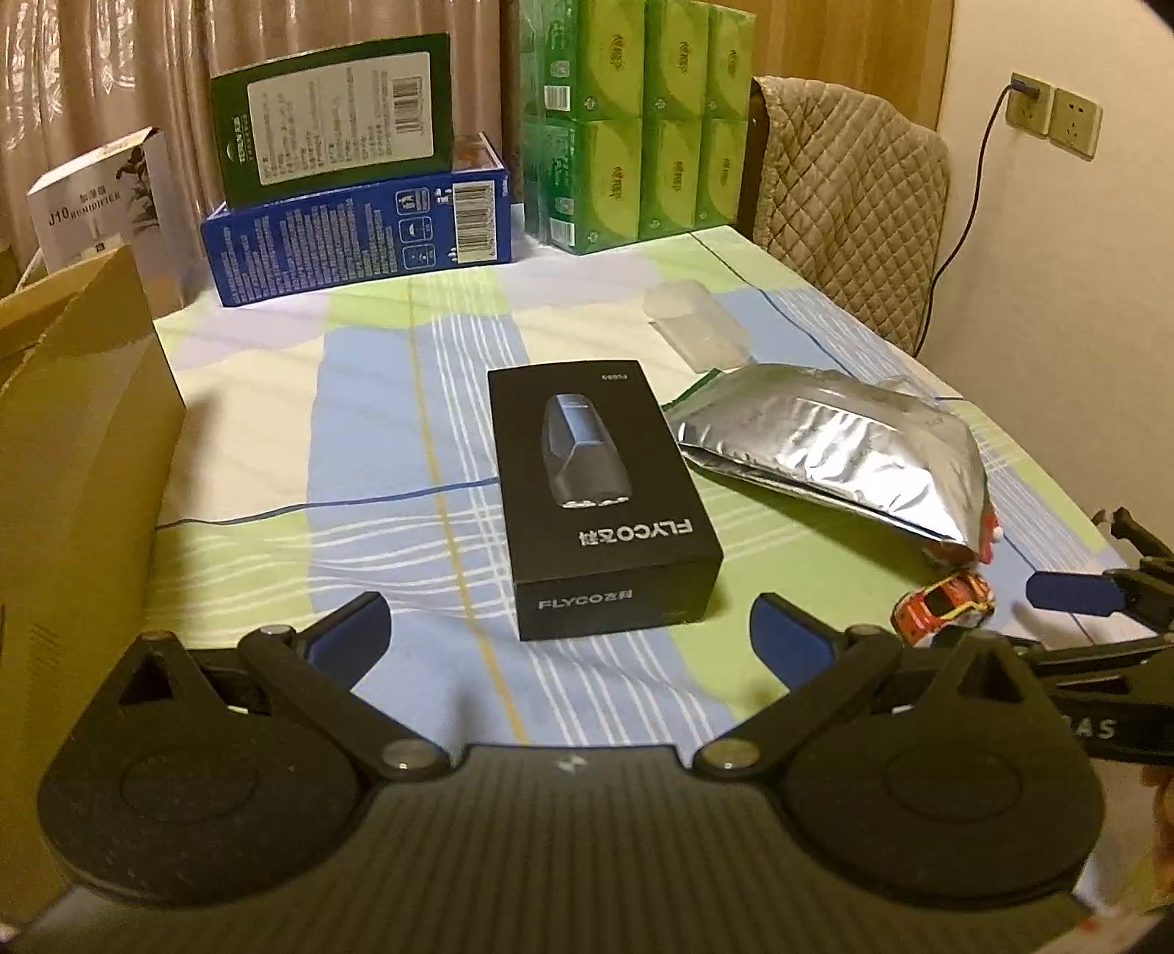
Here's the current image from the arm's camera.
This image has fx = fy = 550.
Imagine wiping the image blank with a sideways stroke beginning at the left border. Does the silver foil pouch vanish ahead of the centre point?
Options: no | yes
no
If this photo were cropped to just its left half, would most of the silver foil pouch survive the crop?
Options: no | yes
no
